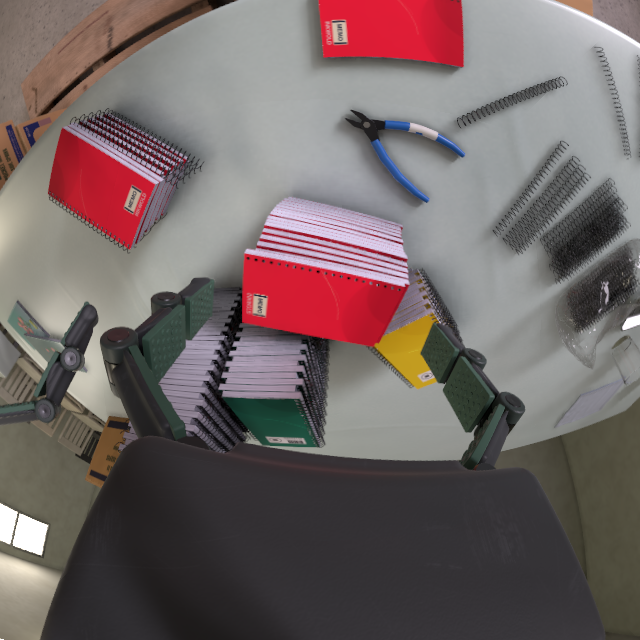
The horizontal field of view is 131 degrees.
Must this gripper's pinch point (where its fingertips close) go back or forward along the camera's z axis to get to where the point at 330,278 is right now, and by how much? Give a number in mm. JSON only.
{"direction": "forward", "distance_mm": 43}

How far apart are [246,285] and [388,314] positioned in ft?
0.399

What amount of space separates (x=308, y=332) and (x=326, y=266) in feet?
0.238

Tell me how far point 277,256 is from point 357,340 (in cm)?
11.0

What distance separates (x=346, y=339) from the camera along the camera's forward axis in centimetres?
26.2

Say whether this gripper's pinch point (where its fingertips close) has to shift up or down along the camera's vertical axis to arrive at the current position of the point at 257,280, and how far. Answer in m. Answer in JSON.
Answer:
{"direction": "up", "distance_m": 0.031}

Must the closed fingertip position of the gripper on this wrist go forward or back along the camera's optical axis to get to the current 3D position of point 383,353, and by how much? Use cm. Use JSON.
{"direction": "forward", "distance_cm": 14.6}

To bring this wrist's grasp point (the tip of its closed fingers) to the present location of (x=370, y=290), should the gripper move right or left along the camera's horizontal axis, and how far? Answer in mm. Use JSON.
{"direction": "right", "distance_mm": 37}

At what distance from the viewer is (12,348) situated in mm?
1164

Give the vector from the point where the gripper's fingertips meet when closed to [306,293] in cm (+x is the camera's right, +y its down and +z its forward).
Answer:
(-1.3, -2.1, 5.5)

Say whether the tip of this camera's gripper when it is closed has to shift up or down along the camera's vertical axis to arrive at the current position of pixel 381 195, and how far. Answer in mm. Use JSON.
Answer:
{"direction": "up", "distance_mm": 129}

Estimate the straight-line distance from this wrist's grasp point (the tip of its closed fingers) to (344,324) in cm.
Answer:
8.0

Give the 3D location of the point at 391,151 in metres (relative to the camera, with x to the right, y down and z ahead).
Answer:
(0.070, -0.164, 0.234)

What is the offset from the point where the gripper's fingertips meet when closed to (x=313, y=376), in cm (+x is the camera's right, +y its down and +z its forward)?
(-1.0, 6.2, 13.0)

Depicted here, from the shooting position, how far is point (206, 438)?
24.2 centimetres

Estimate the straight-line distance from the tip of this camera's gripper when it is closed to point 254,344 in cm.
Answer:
14.3

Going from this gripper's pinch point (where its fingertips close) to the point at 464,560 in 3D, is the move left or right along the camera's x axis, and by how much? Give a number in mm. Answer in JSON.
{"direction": "right", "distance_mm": 20}

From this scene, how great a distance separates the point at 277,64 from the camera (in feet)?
0.581

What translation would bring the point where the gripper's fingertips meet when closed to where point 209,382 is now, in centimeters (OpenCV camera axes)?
(-11.3, 6.3, 9.1)

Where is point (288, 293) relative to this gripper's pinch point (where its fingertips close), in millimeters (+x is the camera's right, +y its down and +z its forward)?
(-28, -21, 56)
